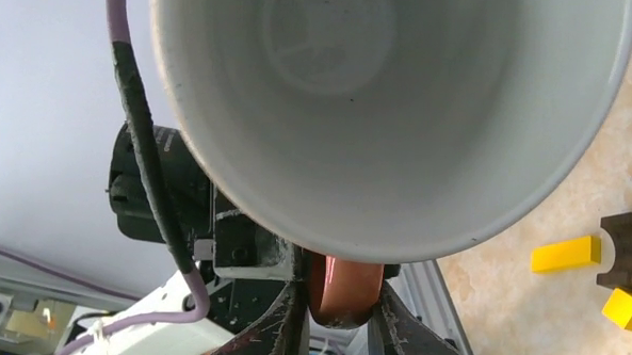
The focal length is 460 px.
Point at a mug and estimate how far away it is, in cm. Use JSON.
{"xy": [390, 91], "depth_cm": 12.4}
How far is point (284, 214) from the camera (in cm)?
8.0
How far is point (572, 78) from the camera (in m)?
0.091
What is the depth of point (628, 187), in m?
0.416
